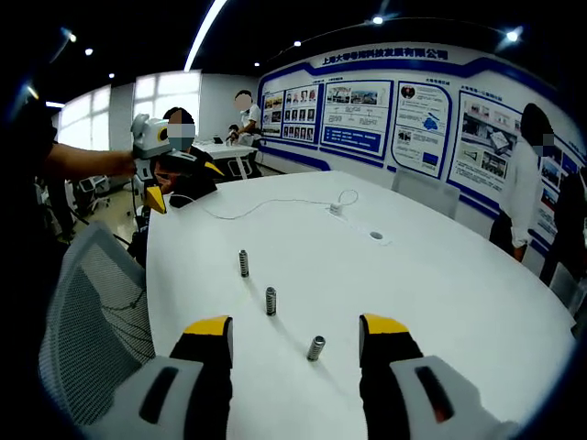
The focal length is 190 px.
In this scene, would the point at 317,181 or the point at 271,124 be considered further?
the point at 271,124

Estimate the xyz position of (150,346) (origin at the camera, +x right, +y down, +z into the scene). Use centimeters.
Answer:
(-26.0, 21.4, 21.9)

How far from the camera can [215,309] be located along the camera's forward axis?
0.283 metres

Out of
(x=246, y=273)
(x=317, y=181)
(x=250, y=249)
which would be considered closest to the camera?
(x=246, y=273)

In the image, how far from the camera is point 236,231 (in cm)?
50.8

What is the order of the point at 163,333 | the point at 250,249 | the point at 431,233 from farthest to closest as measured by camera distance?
the point at 431,233 > the point at 250,249 > the point at 163,333

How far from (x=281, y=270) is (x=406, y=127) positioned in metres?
2.232

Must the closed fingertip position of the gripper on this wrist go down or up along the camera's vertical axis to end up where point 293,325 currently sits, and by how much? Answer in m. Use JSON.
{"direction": "down", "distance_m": 0.093}

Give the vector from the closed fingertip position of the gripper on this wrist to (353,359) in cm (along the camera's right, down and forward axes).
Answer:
(7.7, 12.9, 9.6)

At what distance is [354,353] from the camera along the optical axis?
0.232 meters

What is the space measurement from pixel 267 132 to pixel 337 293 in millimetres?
4548

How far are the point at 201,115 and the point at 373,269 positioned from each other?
477.1 centimetres

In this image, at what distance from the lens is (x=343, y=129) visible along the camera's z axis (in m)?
2.494

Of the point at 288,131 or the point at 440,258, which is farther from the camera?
the point at 288,131

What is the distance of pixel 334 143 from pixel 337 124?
313 mm

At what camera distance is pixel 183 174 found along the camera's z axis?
32.1 cm

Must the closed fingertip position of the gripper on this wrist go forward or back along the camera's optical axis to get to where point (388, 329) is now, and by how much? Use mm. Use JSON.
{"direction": "back", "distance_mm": 44}

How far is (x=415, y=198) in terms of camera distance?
966 mm

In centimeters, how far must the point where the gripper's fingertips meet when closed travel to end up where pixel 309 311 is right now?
19.5

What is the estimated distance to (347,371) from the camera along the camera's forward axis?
0.205 m

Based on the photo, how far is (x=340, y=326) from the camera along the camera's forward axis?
10.87 inches

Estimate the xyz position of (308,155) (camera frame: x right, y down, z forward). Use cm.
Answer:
(20.9, -126.8, 326.3)

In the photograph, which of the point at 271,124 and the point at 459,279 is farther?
the point at 271,124

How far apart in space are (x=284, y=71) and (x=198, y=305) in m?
4.366

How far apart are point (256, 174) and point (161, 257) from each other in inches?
100.90

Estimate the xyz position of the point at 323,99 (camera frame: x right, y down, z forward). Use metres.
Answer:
(0.422, -2.032, 2.583)

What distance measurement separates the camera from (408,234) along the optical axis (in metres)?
0.573
